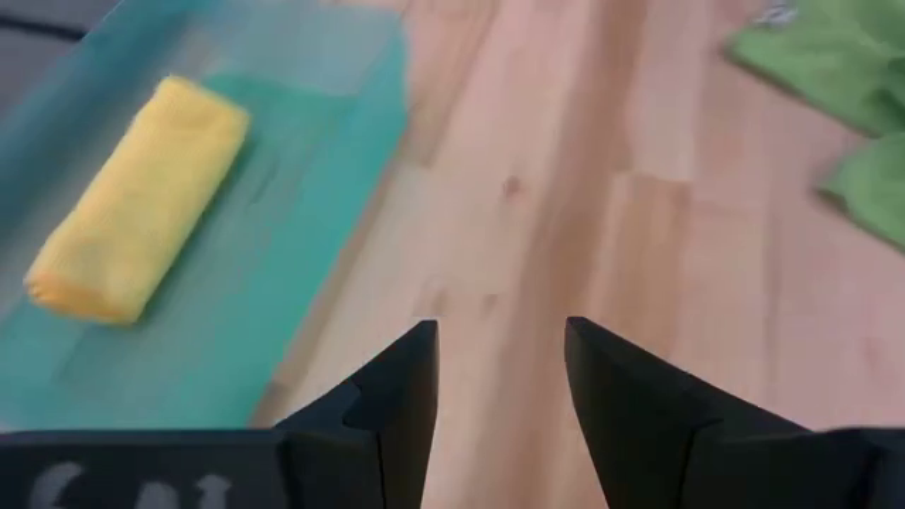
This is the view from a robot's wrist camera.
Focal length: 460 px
To get to the green cloth seen at <830, 55> in this view, which way must the yellow towel seen at <111, 248> slide, left or right?
[A] left [B] right
B
Relative to the photo, should the yellow towel seen at <111, 248> be pushed down or up so it arrives at the green cloth seen at <830, 55>?
[A] down [B] up
B
